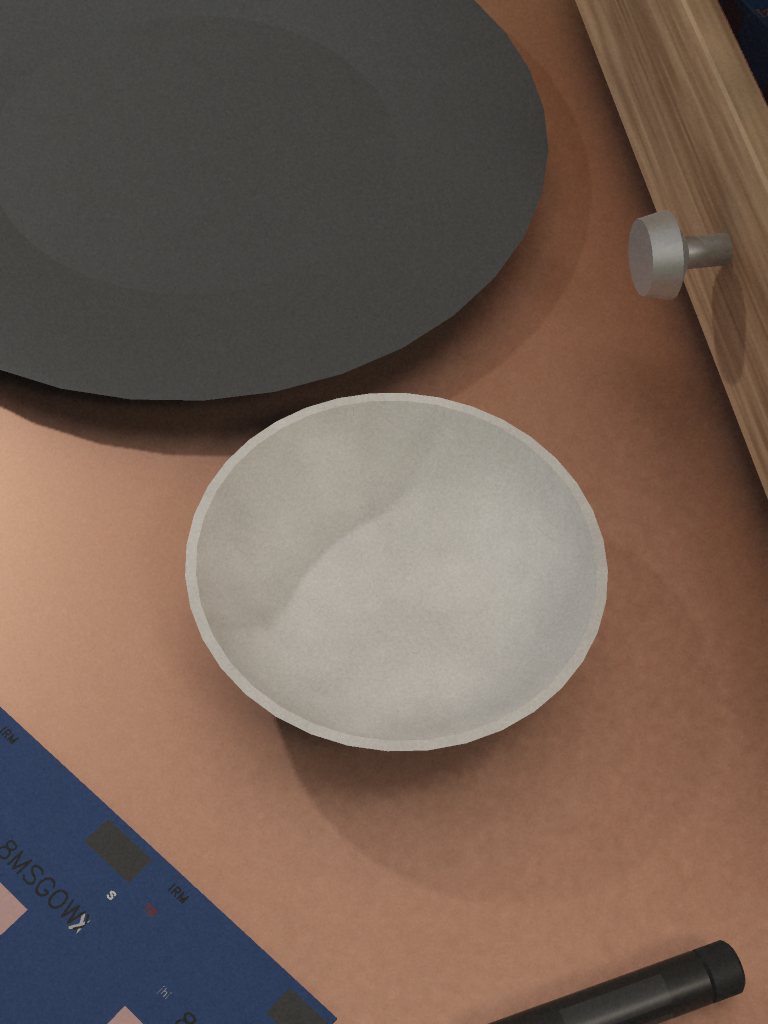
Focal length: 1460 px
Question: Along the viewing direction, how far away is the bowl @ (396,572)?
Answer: approximately 435 millimeters

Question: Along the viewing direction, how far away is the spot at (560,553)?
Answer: approximately 426 millimeters

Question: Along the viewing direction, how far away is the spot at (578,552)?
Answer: approximately 420 millimeters

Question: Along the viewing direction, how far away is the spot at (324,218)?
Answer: approximately 516 millimeters

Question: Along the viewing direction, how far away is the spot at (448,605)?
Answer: approximately 429 millimeters

